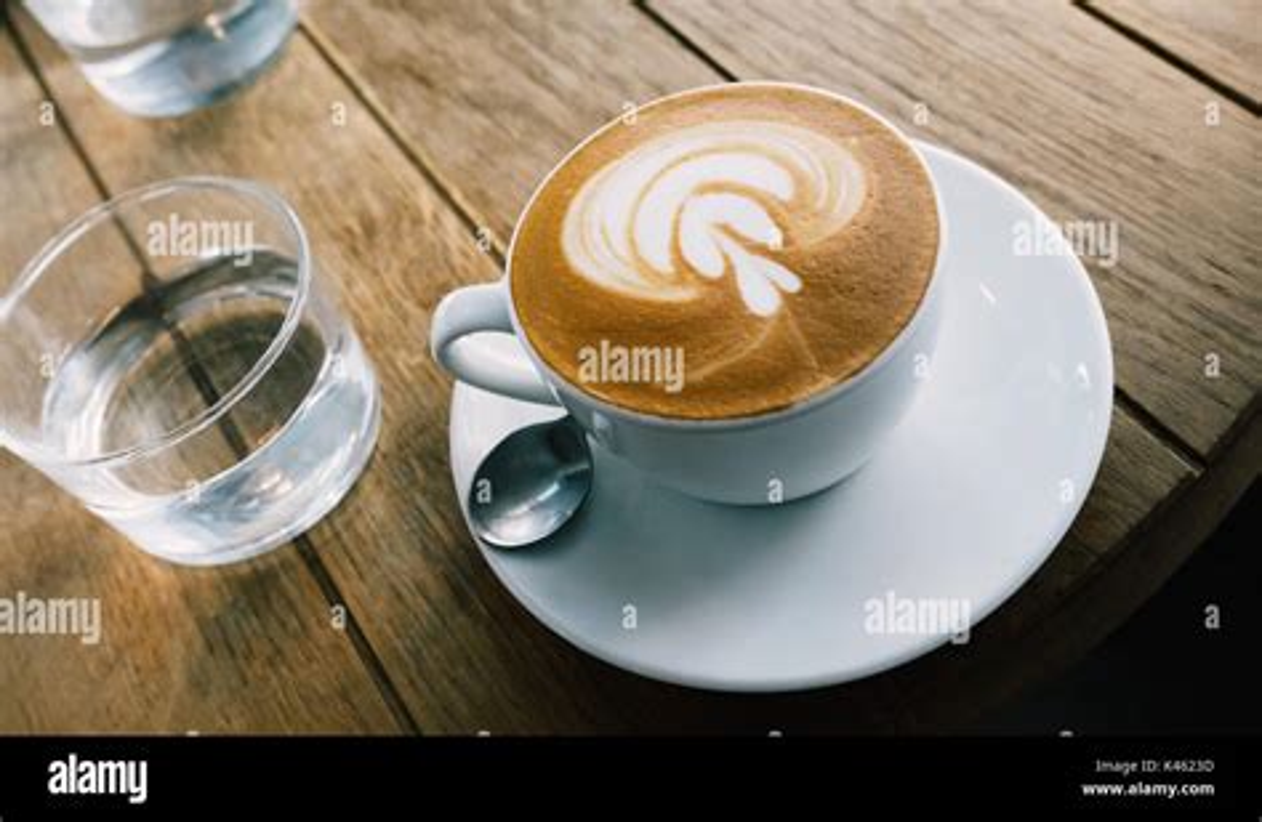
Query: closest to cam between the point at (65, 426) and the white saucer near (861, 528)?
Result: the white saucer near (861, 528)
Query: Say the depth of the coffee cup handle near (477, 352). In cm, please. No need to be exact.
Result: about 40 centimetres
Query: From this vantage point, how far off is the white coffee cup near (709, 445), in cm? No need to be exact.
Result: about 36 centimetres
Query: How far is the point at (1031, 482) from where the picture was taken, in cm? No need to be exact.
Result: about 37 centimetres
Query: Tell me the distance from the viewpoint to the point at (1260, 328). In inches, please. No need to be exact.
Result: about 16 inches
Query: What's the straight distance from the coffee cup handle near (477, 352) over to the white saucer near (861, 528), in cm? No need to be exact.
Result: about 10 centimetres
